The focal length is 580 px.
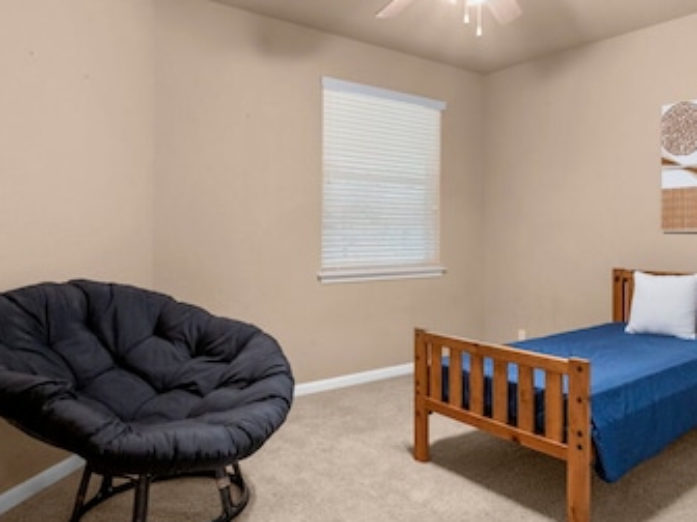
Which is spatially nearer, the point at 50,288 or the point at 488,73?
the point at 50,288

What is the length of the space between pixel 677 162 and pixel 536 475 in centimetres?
214

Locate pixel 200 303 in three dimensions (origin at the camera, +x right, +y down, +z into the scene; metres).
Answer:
(-0.84, 0.24, 3.68)

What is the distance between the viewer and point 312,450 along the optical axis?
3.04 meters

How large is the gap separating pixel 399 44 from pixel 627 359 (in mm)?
2750

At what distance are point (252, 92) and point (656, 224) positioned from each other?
2733mm

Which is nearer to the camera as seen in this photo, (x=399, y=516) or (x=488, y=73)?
(x=399, y=516)

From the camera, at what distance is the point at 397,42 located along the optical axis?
161 inches

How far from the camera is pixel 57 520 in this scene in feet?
8.14

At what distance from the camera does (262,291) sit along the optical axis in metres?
3.89

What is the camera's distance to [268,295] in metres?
3.91

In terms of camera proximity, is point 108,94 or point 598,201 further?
point 598,201

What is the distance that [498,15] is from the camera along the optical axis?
261 centimetres

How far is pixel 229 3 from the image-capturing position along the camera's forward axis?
11.9 feet

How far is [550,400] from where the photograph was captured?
2130 millimetres

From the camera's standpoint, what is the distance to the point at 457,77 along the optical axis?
15.2 feet

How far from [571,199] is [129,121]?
9.47 feet

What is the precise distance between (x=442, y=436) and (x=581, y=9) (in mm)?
2632

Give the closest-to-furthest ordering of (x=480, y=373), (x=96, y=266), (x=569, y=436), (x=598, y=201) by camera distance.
(x=569, y=436) → (x=480, y=373) → (x=96, y=266) → (x=598, y=201)

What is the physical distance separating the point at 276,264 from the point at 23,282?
5.05ft

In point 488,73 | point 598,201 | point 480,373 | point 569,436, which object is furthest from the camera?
point 488,73

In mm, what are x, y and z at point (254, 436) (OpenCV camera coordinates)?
(-283, 562, 2002)

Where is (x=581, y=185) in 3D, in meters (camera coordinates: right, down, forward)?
(1.70, -0.55, 3.96)
